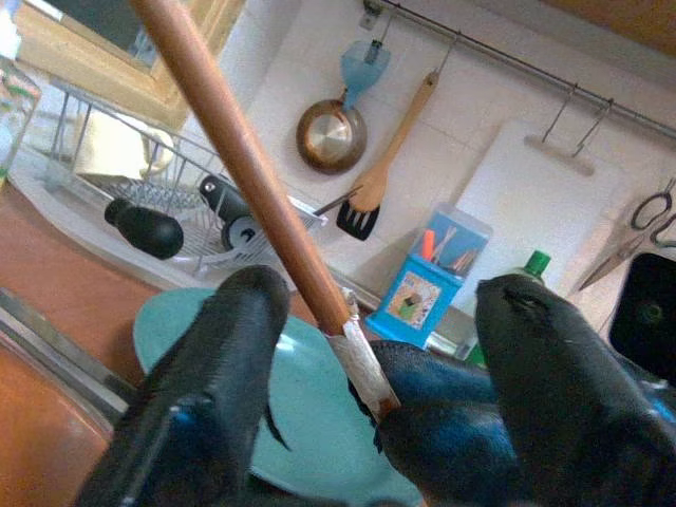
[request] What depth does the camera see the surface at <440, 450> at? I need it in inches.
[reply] about 3.7 inches
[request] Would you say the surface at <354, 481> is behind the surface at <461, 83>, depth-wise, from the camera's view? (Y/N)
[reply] N
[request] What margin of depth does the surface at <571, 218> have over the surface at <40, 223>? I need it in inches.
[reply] about 14.3 inches
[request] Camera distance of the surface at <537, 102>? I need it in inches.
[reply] about 30.3 inches
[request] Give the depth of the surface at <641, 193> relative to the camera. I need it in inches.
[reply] about 29.7 inches
